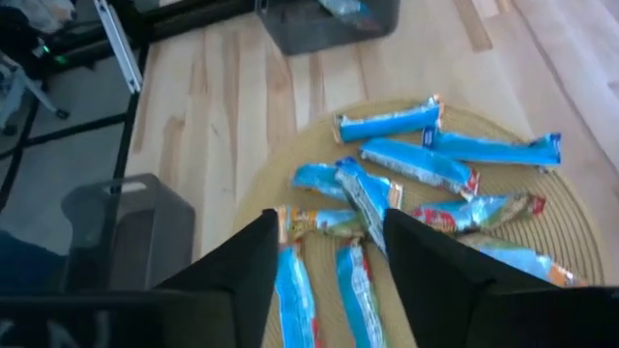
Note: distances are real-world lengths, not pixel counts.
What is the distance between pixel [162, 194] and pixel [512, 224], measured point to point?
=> Approximately 36.0 cm.
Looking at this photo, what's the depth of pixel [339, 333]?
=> Around 30.5 cm.
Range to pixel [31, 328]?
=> Around 3.6 cm.
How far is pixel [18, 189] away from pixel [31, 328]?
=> Approximately 240.4 cm.
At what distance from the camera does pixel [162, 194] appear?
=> About 34.3 cm.
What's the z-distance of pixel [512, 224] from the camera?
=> Estimated at 30.1 cm.
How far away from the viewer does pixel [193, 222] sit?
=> Around 40.0 cm.
